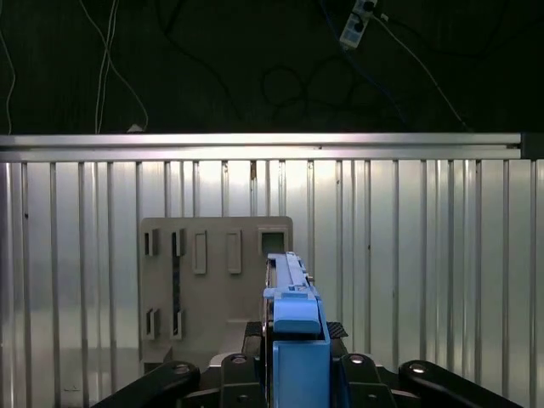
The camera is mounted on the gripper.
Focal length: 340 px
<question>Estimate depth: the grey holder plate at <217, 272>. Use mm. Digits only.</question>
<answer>464</answer>
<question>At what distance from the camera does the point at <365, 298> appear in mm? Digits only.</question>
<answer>478</answer>
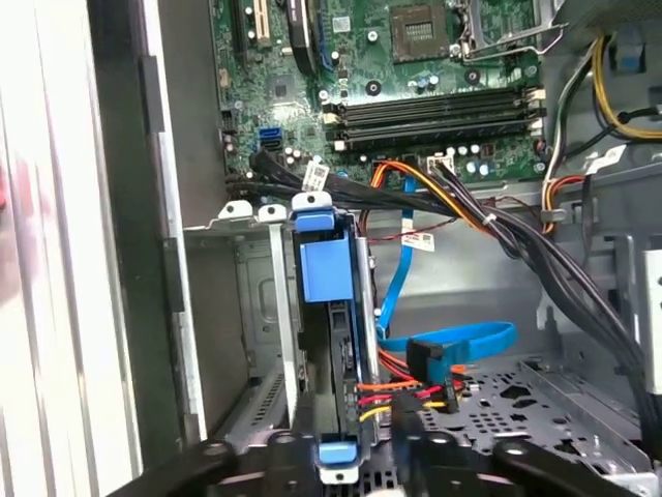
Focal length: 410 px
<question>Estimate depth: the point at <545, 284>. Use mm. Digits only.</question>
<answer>224</answer>
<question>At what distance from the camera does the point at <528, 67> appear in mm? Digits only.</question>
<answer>309</answer>
